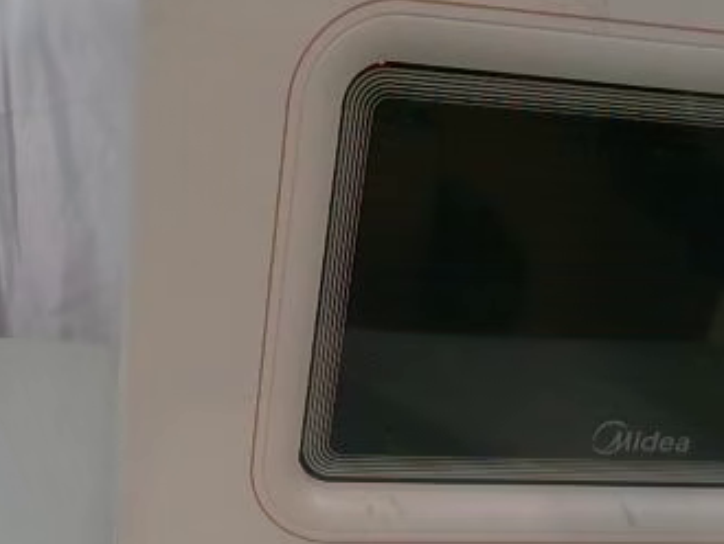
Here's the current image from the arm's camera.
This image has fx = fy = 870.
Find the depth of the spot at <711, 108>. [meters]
around 0.26m

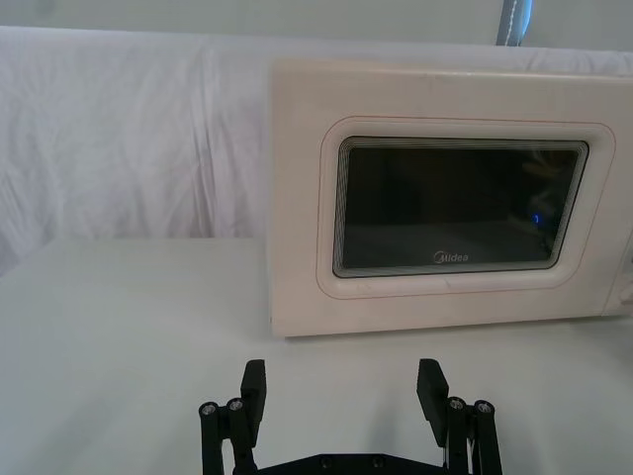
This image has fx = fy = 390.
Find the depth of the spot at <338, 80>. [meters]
around 0.29m

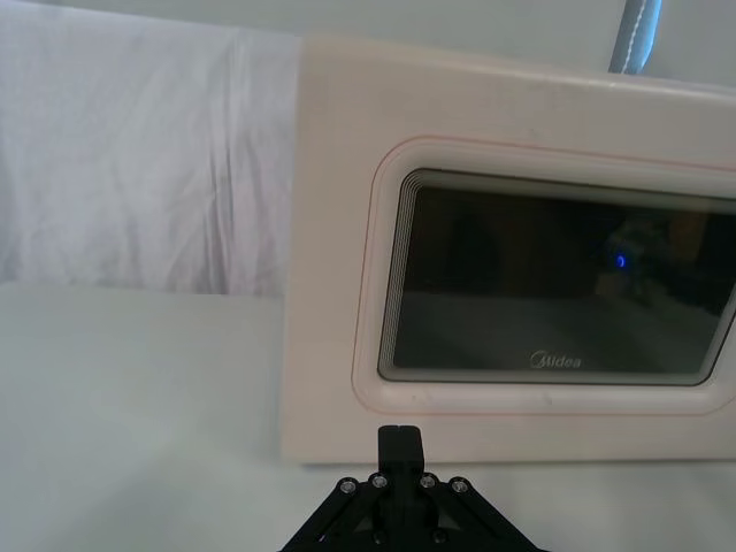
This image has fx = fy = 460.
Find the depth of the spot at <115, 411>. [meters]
around 0.34m

